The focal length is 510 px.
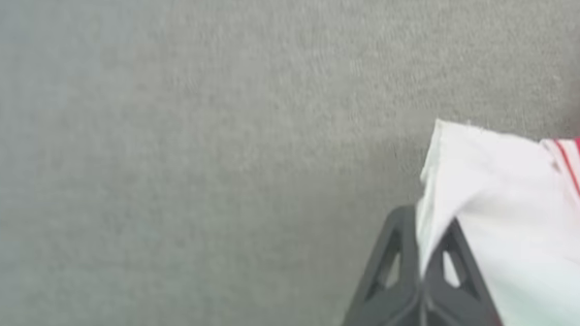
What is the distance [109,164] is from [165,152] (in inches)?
0.98

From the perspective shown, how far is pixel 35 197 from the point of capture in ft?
0.852

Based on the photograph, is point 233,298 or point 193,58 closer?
point 233,298

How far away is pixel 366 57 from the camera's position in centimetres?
27.2

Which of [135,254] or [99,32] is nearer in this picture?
[135,254]

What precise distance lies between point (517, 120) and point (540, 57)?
46 millimetres

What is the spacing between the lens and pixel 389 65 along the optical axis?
0.878 ft

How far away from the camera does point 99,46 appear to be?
0.984 ft

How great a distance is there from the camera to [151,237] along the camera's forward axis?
0.241m

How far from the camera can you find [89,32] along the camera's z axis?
0.307m

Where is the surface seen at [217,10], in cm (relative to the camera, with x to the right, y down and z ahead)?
(-4.1, -8.7, 30.3)

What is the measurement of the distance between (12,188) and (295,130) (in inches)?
5.04

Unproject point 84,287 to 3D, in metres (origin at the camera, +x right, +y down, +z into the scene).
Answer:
(-0.082, 0.051, 0.237)

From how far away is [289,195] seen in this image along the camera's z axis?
242mm

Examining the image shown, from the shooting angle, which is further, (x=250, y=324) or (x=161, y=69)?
(x=161, y=69)

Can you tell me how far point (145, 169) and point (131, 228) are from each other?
0.092 feet

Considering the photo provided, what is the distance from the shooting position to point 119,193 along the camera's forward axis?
0.253 metres
